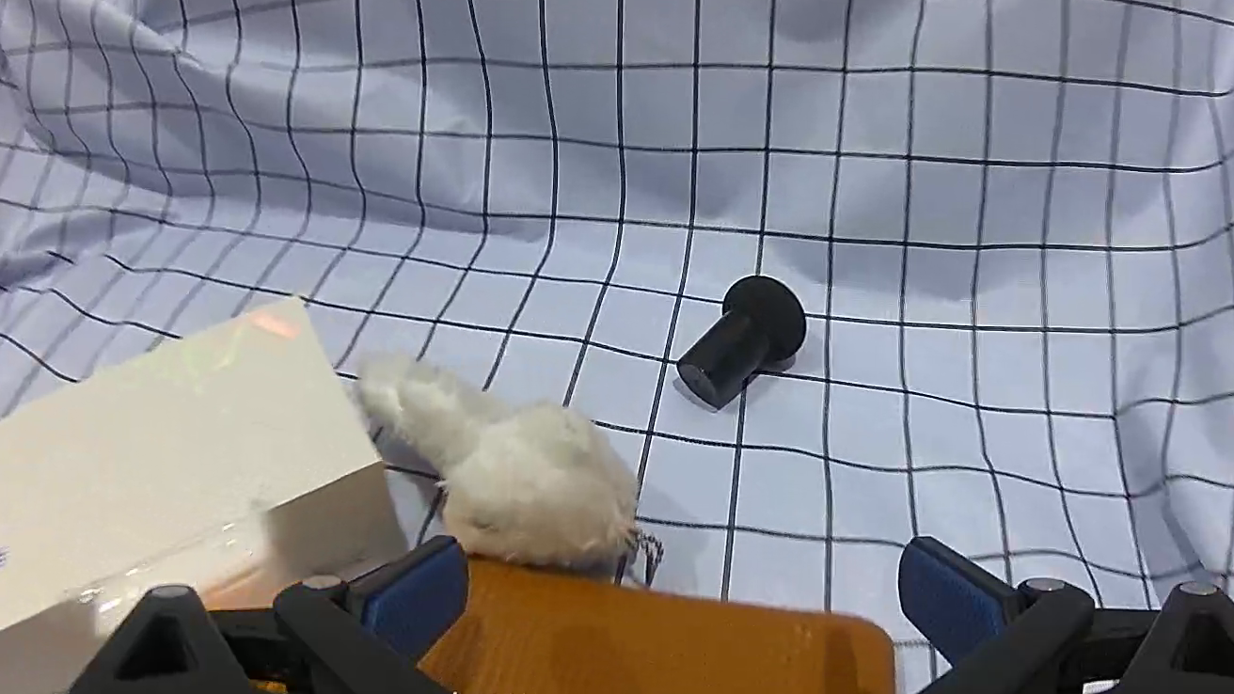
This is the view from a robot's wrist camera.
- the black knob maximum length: 5.9 centimetres.
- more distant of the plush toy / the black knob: The black knob.
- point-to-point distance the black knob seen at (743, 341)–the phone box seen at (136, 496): 22.6 centimetres.
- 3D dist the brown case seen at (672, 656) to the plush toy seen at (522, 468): 6.7 centimetres.
